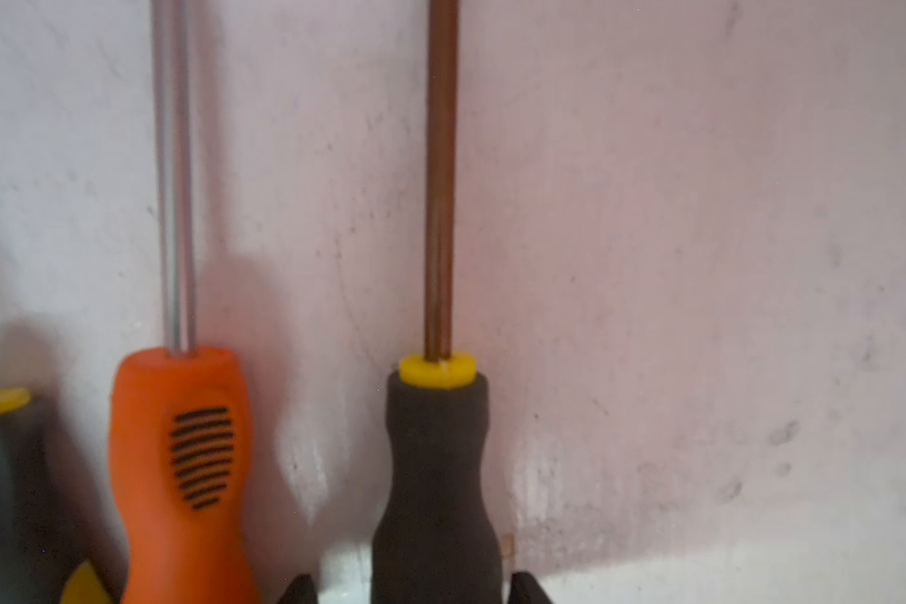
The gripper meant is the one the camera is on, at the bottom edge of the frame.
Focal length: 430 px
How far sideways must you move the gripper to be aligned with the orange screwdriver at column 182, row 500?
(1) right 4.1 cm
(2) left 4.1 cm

(2) left 4.1 cm

